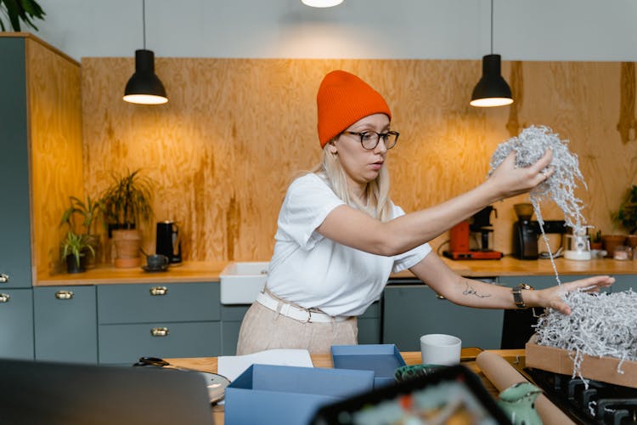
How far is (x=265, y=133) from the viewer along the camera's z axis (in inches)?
135

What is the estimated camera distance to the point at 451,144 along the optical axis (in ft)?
11.5

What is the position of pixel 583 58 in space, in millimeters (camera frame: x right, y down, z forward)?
(1934, -1123, 3588)

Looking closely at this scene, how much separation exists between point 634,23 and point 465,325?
8.51 feet

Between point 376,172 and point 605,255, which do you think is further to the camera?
point 605,255

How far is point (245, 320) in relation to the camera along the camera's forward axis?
1.81 m

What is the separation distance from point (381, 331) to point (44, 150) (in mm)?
2201

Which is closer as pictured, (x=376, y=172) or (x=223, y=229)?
(x=376, y=172)

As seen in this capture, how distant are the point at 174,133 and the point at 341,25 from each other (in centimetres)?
138

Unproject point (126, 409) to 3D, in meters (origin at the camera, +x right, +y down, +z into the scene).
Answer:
(-0.22, 0.22, 0.56)

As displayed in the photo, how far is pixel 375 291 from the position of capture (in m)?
1.72

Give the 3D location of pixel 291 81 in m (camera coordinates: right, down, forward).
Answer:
(-0.18, -0.90, 3.39)

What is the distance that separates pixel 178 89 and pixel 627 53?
10.6 ft

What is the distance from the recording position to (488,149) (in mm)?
3529

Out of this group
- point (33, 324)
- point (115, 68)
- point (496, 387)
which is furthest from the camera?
point (115, 68)

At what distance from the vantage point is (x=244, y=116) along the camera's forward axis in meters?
3.40

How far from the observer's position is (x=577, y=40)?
11.8 feet

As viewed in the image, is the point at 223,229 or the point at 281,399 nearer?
the point at 281,399

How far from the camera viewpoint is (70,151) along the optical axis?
3127 mm

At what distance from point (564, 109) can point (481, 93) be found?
0.92 meters

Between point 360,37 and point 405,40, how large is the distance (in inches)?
12.7

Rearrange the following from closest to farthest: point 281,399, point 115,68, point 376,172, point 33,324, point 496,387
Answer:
point 281,399, point 496,387, point 376,172, point 33,324, point 115,68

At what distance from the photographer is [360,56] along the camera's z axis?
347cm
